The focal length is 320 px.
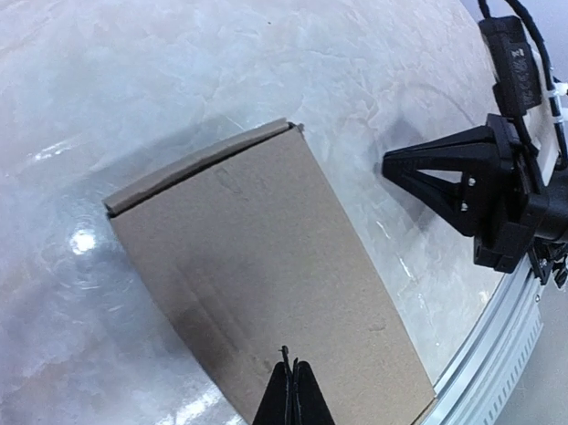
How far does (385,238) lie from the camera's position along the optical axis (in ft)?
0.734

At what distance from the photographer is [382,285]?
150 millimetres

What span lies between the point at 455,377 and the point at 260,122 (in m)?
0.263

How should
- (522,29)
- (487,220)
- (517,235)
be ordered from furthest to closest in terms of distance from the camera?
(487,220) → (517,235) → (522,29)

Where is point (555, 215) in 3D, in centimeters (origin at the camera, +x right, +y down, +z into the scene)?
(16.8, 0.2, 15.0)

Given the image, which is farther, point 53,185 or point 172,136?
point 172,136

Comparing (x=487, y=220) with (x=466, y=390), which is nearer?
(x=487, y=220)

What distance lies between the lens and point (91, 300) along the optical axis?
0.462ft

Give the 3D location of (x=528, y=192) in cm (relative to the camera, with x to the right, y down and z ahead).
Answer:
(12.8, -1.0, 13.5)

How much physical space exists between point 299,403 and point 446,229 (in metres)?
0.232

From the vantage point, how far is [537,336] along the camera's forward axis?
304 millimetres

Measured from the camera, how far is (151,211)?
114 millimetres

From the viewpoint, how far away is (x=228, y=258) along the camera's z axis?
123 millimetres

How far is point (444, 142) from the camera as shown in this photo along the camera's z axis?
0.191m

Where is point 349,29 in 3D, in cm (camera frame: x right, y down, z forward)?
(5.9, -16.6, 25.7)

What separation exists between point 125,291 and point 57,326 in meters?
0.043

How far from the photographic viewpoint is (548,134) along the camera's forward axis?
0.417ft

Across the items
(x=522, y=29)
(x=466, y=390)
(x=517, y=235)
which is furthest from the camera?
(x=466, y=390)

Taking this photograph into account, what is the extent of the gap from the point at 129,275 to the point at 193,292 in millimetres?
59

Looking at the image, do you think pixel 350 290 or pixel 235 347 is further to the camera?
pixel 350 290

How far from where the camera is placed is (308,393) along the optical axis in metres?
0.072

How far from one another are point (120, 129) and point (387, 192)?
0.187 m

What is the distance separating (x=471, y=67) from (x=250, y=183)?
1.257 ft
